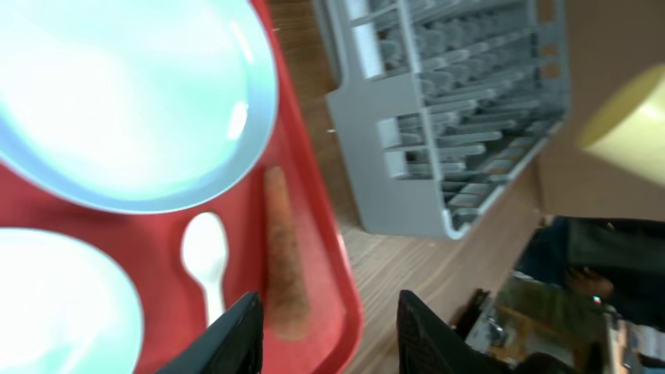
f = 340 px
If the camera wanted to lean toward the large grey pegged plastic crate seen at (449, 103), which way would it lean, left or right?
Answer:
right
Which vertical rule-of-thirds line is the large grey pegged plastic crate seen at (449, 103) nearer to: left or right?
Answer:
right
